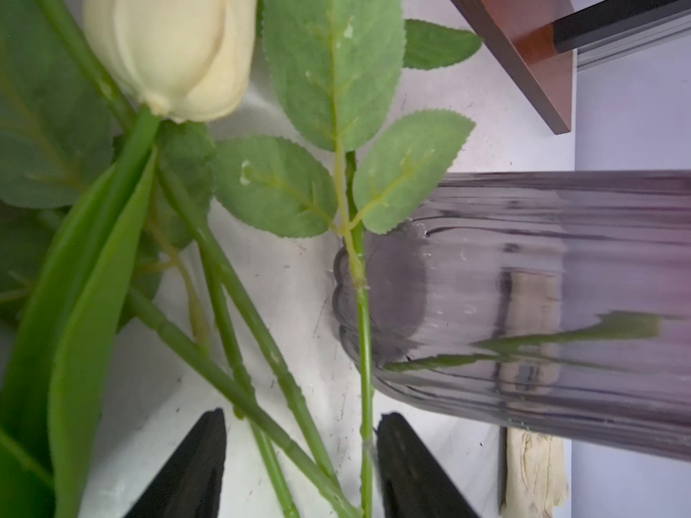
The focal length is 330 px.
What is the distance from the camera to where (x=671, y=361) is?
95 mm

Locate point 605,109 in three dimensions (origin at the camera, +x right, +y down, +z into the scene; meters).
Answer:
(0.381, -0.209, 0.531)

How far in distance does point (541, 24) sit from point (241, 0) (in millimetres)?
388

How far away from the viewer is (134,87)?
61mm

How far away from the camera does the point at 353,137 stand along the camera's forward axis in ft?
0.332

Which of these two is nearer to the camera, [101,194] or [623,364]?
[101,194]

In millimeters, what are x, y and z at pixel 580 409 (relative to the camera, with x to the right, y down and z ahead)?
(68, 41, 108)

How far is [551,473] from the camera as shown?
0.371 m

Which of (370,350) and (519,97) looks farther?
(519,97)

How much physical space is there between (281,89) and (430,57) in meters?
0.064

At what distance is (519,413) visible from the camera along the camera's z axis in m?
0.117

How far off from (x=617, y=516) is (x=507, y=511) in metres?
0.298

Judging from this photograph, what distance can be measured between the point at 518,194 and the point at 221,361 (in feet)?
0.365

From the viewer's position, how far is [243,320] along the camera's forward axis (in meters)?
0.120

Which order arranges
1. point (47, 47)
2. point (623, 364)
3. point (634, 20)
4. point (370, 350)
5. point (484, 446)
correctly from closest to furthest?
point (47, 47)
point (623, 364)
point (370, 350)
point (484, 446)
point (634, 20)

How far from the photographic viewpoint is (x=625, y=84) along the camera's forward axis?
0.518 m

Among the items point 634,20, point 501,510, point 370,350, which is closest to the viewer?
point 370,350

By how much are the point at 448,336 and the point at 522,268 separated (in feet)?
0.106

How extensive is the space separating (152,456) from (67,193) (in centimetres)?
7.8

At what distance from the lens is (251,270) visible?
0.122 m

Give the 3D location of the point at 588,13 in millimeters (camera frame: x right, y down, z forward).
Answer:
(244, -235, 358)

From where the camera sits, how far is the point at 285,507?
0.134m

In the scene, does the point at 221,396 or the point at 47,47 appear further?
the point at 221,396
